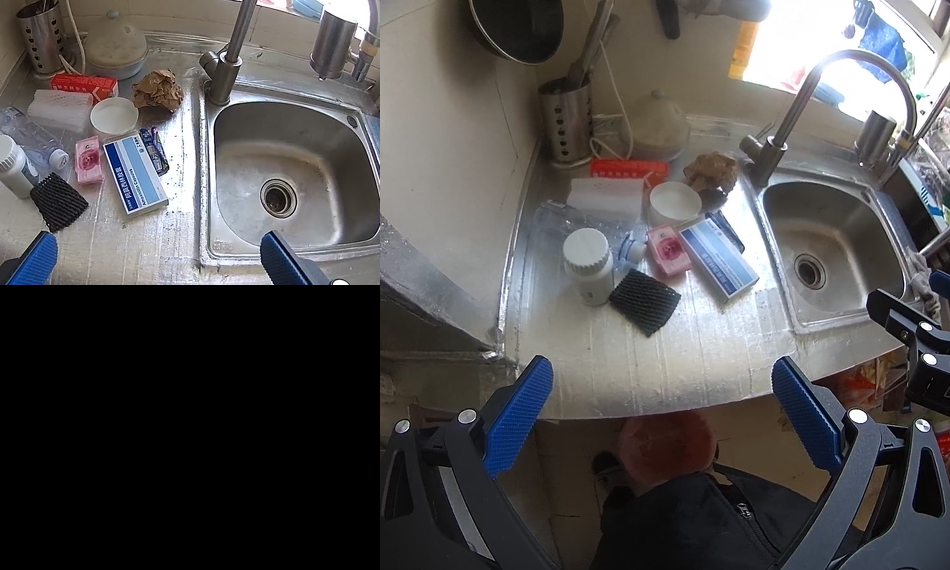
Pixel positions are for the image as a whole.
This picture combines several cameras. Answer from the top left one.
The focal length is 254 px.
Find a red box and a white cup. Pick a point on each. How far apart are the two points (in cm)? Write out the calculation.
Red box: at (84, 85), depth: about 46.8 cm
White cup: at (115, 116), depth: about 46.2 cm
Offset in the image plane: about 9.2 cm
Depth offset = 46.8 - 46.2 = 0.6 cm
Straight-line distance = sqrt(offset in the image plane^2 + depth offset^2) = sqrt(9.2^2 + 0.6^2) = 9.2 cm
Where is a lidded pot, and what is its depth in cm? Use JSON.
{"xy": [115, 49], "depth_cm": 46.2}
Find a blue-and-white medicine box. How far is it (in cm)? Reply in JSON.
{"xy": [134, 175], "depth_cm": 39.1}
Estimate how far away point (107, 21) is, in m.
0.44
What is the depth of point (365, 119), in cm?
51.6
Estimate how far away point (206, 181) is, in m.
0.41
